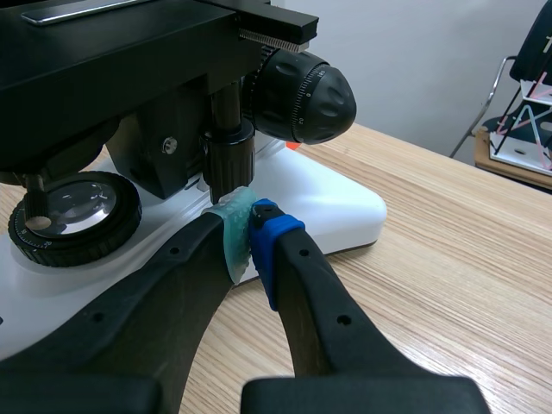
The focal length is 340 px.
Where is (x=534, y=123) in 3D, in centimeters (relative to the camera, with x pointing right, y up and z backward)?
(61.3, 19.8, -80.7)

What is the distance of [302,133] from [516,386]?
0.21m

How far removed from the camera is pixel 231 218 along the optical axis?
114 millimetres

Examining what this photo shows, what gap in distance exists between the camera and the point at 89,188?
0.633ft

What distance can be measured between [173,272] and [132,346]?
20mm

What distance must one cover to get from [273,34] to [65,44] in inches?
2.61

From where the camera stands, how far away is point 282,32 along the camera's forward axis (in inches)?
4.70

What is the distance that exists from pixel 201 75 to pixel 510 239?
1.015ft

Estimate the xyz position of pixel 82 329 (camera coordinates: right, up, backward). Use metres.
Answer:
(-0.037, -0.023, -0.062)

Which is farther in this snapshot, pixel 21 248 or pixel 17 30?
pixel 21 248

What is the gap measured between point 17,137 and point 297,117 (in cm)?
13.2

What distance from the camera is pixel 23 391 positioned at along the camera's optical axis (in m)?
0.04

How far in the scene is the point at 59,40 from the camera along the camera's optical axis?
9.3cm

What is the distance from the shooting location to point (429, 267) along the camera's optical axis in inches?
10.86

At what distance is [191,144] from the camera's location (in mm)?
203

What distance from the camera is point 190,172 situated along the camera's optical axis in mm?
218

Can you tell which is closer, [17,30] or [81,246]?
[17,30]

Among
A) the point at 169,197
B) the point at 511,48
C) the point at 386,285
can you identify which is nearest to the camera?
the point at 169,197

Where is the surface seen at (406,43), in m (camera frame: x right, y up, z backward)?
(0.402, 0.520, -1.074)

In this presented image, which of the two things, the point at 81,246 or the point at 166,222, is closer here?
the point at 81,246

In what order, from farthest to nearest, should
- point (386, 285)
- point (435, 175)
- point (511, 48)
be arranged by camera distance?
point (511, 48) → point (435, 175) → point (386, 285)

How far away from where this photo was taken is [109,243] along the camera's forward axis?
0.17 metres

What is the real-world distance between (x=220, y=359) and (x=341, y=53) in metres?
1.17
